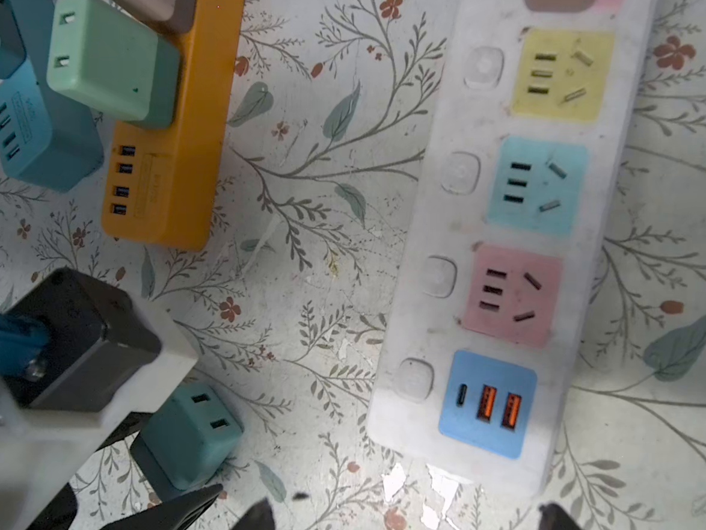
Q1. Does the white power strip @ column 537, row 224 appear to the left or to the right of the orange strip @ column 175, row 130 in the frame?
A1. Right.

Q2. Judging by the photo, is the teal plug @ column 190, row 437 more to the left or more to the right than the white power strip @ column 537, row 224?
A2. Left.

